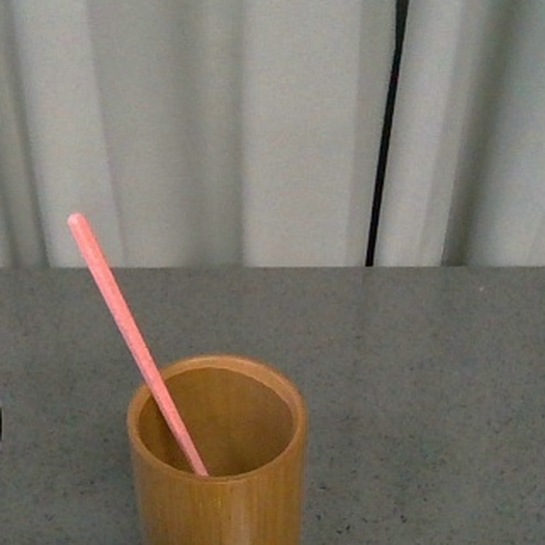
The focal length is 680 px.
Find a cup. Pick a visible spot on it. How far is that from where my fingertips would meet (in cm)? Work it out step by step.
Where the fingertips would meet: pixel (262, 400), depth ≈ 10.0 cm
Cup: pixel (218, 532), depth ≈ 29.0 cm
Ahead = object depth - fingertip depth = 29.0 - 10.0 = 19.0 cm
Right of the fingertips ≈ -0.4 cm
Down from the fingertips ≈ 10.0 cm
Total distance = √(ahead² + right² + down²) = √(19.0² + (-0.4)² + 10.0²) = 21.5 cm
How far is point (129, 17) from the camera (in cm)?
54.4
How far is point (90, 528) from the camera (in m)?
0.409
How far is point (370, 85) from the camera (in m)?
0.578
